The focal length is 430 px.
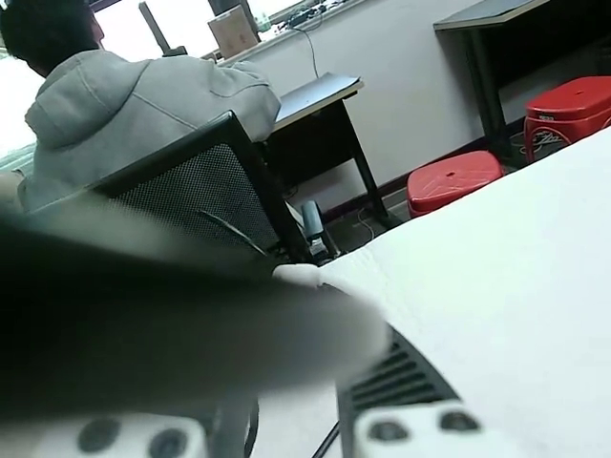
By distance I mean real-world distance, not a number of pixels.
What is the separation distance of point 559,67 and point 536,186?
1769 mm

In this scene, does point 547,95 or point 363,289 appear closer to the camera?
point 363,289

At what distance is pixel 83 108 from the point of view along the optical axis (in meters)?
0.729

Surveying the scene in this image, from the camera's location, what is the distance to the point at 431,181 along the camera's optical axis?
3.937 feet

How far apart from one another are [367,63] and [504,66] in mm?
561

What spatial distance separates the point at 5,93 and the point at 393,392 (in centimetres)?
197.6

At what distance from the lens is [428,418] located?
0.076m

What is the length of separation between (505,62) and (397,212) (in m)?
0.742

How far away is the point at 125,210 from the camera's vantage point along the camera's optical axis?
608 mm

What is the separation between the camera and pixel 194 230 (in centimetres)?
68.2

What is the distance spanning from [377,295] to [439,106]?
1661 mm

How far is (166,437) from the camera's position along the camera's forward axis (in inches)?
2.82

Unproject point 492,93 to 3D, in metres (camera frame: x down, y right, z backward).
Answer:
(-0.504, 0.659, -1.609)

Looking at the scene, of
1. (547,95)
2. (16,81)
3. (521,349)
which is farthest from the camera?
(16,81)

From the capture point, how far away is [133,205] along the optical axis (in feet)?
2.004

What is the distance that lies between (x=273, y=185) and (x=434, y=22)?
1404mm

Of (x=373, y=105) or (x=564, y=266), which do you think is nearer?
(x=564, y=266)

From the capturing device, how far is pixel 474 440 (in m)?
0.071

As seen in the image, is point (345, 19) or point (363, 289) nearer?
point (363, 289)

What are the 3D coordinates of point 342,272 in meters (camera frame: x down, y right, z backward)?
(0.046, 0.029, -0.458)

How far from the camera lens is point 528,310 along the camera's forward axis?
12.50 inches

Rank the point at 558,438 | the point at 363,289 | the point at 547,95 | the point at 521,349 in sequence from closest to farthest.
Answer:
the point at 558,438 → the point at 521,349 → the point at 363,289 → the point at 547,95

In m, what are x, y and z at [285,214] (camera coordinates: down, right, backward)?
(-0.026, -0.049, -0.727)
